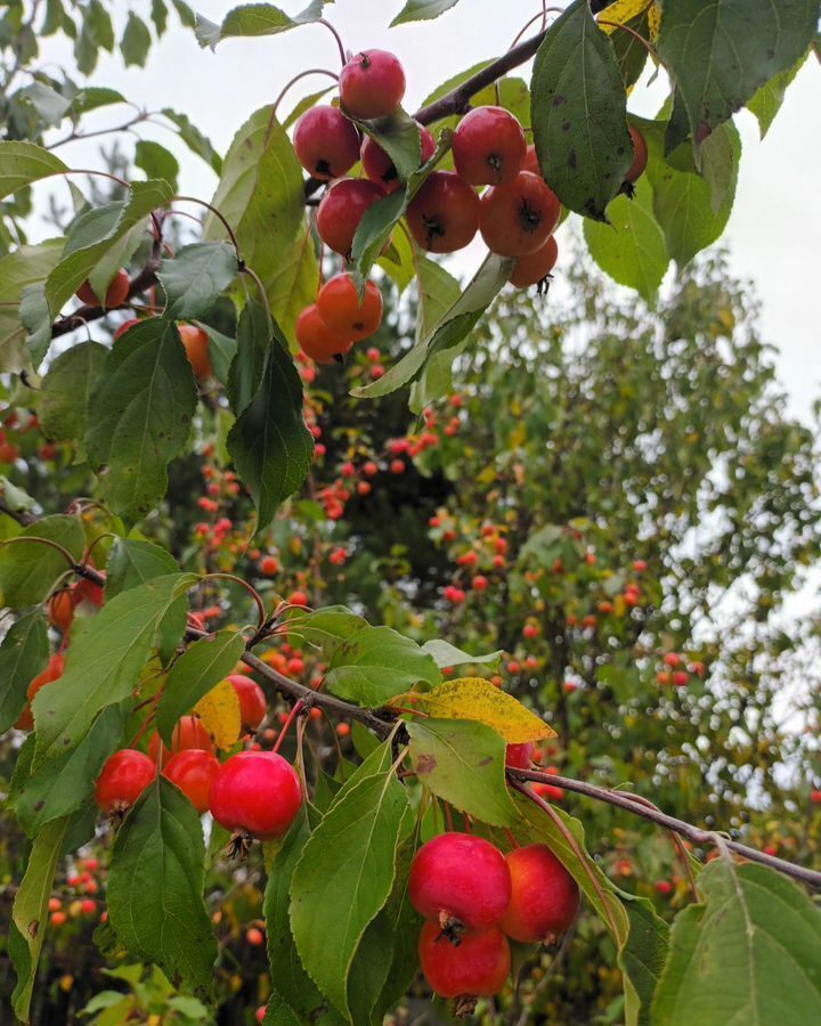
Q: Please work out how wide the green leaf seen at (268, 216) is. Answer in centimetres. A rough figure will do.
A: That'd be about 3 cm.
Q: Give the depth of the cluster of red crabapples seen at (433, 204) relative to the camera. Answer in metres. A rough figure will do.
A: I'd say 0.33 m.
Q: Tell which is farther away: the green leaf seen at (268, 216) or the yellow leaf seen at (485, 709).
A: My answer is the green leaf.
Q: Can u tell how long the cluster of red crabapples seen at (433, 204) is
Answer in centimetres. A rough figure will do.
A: Estimated 8 cm.
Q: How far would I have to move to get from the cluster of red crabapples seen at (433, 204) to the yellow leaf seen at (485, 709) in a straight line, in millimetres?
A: Approximately 125 mm.
